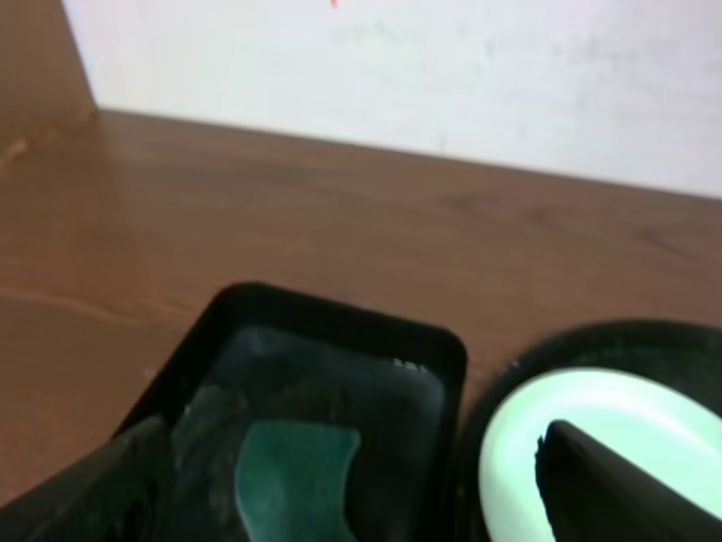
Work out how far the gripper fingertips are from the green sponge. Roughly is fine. ~198 millimeters
